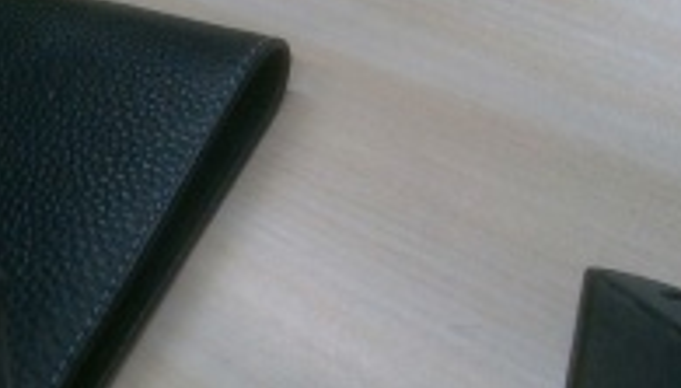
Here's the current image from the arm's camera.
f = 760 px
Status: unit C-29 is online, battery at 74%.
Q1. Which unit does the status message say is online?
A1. The unit that is online is C-29.

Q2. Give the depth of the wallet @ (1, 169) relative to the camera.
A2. 6.2 in

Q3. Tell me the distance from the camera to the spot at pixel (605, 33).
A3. 7.2 in

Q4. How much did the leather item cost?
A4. Can't tell from the photo.

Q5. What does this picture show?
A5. A folded black leather item with stitched edges lies on a pale wood-grain surface, with a dark object at the lower right edge.

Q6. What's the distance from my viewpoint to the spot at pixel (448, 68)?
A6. 7.1 in

